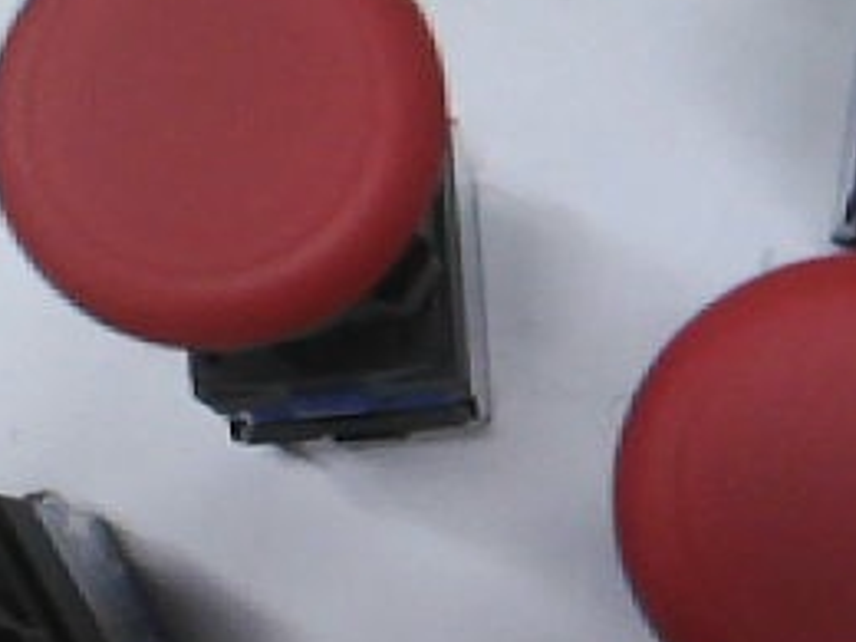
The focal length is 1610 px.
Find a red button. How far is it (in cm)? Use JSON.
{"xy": [222, 133], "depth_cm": 13.1}
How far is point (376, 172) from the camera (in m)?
0.130
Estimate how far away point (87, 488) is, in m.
0.206
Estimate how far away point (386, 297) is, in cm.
15.2
